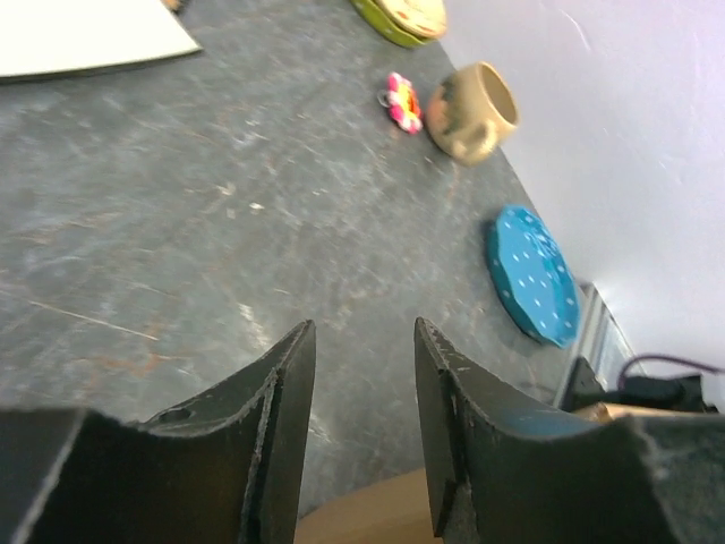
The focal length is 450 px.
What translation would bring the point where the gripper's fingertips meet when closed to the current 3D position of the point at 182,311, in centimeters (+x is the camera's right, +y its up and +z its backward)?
(-10.8, -0.3, -11.1)

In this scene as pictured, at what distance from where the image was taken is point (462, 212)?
54.1 cm

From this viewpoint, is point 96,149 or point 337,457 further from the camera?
point 337,457

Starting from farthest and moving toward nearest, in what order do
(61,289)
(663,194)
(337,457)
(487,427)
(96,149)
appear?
1. (663,194)
2. (337,457)
3. (96,149)
4. (61,289)
5. (487,427)

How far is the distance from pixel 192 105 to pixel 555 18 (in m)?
0.557

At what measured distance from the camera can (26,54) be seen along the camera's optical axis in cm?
21.8

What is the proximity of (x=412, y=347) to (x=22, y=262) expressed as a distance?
0.920 ft

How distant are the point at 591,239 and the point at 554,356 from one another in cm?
26.0

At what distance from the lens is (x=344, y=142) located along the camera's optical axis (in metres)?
0.426

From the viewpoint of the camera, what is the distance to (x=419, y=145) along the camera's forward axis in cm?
52.7

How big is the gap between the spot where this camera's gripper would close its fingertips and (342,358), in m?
0.188

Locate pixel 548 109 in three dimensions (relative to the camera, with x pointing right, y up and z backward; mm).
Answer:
(277, 253, -679)

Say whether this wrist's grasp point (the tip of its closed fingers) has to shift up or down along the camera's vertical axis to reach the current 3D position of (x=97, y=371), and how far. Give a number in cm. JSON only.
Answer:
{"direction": "down", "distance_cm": 3.0}

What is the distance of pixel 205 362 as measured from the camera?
0.259 meters

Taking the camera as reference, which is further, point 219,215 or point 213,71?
point 213,71

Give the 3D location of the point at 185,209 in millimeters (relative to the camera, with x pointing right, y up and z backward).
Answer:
(-118, 41, -285)

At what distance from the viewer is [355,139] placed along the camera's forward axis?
440 millimetres

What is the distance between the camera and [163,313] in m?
0.252

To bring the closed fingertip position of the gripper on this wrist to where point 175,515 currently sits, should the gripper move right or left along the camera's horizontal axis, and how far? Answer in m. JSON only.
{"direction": "left", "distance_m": 0.020}

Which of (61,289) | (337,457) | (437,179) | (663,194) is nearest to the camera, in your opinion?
(61,289)

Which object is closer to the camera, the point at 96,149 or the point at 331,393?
the point at 96,149

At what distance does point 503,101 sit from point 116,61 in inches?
17.22

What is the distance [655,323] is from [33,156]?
0.847 m

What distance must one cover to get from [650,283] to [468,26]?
0.505m

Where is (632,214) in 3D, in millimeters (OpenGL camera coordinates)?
(411, 92, -686)

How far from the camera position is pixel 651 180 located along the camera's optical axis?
2.142 feet

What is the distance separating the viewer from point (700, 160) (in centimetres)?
61.3
